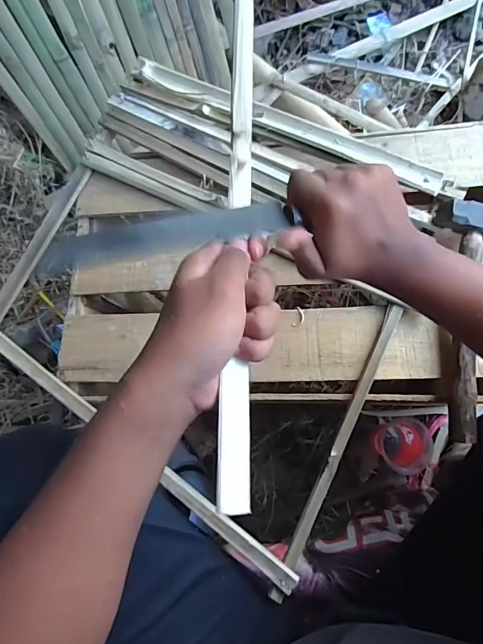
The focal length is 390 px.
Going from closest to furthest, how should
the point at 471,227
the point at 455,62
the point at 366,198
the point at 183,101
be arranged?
1. the point at 366,198
2. the point at 471,227
3. the point at 183,101
4. the point at 455,62

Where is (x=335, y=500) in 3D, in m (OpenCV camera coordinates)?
(0.182, 0.342, 0.760)

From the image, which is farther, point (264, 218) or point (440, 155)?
point (440, 155)

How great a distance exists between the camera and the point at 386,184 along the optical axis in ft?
0.976

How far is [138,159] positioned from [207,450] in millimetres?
533

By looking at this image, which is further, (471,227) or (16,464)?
(471,227)

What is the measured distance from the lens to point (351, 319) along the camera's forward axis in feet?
1.598

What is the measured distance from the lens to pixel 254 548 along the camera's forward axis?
42.6cm

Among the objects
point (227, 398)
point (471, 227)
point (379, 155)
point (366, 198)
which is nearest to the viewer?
point (227, 398)

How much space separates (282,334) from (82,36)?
27.95 inches

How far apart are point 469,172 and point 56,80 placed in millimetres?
785

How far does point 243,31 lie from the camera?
36.0 cm

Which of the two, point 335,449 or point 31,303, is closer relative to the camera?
point 335,449

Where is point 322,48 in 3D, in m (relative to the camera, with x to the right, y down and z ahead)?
(0.198, -0.665, 0.925)

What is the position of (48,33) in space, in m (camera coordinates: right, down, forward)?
(-0.361, -0.543, 0.732)

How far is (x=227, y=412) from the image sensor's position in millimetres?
256

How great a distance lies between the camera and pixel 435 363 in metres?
0.457

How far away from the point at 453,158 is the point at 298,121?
0.212 m

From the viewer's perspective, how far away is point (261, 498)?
0.732 metres

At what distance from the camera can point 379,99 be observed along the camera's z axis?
2.764 feet

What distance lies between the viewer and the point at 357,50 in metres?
0.844

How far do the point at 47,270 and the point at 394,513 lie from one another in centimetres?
86.4

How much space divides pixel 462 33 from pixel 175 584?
117.0 centimetres
